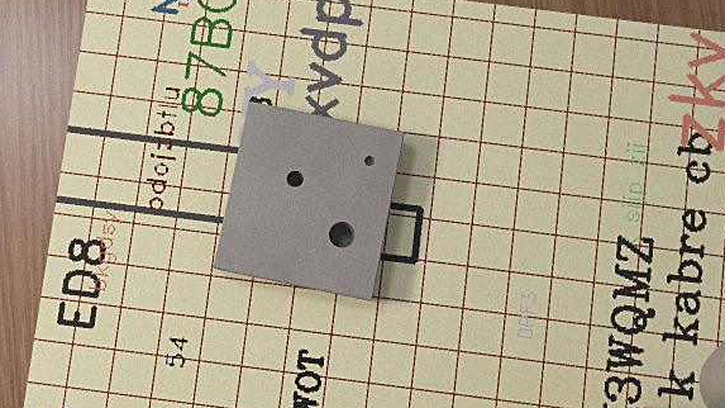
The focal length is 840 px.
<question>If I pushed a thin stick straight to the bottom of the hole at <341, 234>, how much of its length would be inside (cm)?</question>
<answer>1.3 centimeters</answer>
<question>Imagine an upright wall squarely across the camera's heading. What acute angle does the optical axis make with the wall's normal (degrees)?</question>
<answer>81°</answer>
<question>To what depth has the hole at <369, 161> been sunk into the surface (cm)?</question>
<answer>0.4 centimeters</answer>
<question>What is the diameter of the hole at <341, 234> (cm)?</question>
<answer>1.1 centimeters</answer>
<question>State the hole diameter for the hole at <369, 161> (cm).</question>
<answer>0.4 centimeters</answer>
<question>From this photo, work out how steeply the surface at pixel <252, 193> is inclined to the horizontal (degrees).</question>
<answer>0°</answer>
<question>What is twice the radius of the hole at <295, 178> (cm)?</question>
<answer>0.7 centimeters</answer>
